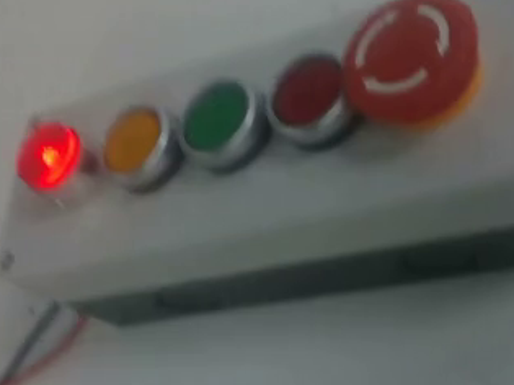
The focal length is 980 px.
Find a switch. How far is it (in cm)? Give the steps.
Pixel: (49, 155)
Endpoints: (23, 181), (74, 131)
Size in pixels = sqrt((74 - 23)**2 + (181 - 131)**2) = 71 px
True size ~ 2.4 cm
Distance from the camera = focal length * true size / size in pixels = 980 * 2.4 / 71 = 33.1 cm
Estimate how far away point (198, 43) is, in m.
0.434
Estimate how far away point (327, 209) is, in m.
0.280
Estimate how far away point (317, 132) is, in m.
0.279
